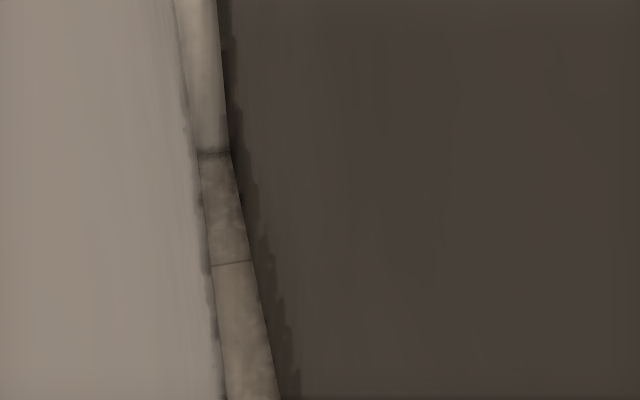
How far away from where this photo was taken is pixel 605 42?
0.098m

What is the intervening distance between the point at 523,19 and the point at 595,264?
6.2cm

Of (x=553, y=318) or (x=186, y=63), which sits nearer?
(x=553, y=318)

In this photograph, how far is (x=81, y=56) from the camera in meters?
0.081

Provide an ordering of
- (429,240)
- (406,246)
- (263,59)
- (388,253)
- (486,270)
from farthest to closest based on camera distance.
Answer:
(263,59) → (388,253) → (406,246) → (429,240) → (486,270)

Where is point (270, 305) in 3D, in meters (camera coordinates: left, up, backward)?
(0.090, -0.191, -0.869)

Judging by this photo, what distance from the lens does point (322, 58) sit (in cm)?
30.8

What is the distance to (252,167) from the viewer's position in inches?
33.56

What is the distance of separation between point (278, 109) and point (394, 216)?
30.4 centimetres

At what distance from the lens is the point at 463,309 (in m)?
0.171

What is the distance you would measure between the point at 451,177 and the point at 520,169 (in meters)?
0.038

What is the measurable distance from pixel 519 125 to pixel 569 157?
0.064 ft

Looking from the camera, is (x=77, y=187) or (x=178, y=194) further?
(x=178, y=194)

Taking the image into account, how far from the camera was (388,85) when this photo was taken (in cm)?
21.0

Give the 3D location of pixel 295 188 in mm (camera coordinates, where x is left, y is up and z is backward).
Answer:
(24, 11, -464)

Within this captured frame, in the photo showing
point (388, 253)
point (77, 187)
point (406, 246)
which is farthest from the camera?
point (388, 253)

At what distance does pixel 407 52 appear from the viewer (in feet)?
0.614

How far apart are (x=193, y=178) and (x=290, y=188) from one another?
0.258 metres

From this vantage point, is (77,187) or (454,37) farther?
(454,37)

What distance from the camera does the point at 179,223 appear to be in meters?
0.268

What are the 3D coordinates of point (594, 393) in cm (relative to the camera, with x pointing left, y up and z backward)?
(-6.5, -4.6, -11.4)

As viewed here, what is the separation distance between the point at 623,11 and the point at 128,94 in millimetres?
119

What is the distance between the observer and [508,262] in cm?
14.1
